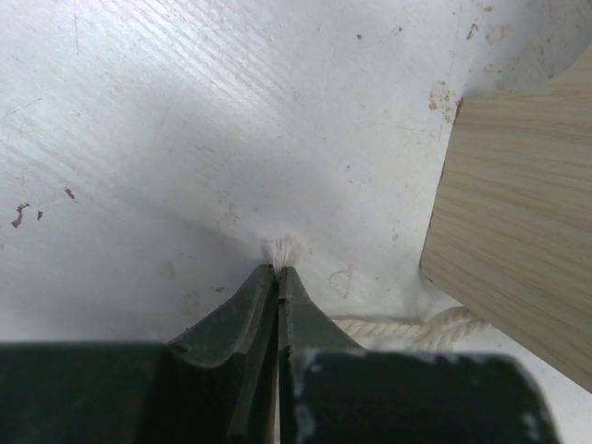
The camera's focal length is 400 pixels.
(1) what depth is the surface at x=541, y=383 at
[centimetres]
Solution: About 21.6 cm.
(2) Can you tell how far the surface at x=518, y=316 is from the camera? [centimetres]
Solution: About 12.0 cm.
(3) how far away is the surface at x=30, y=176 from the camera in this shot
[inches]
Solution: About 4.7 in.
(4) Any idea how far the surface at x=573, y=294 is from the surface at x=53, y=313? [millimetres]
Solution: About 159 mm.
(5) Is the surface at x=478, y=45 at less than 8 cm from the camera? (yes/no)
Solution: No.
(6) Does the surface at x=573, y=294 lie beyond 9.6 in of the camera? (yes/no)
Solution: No.
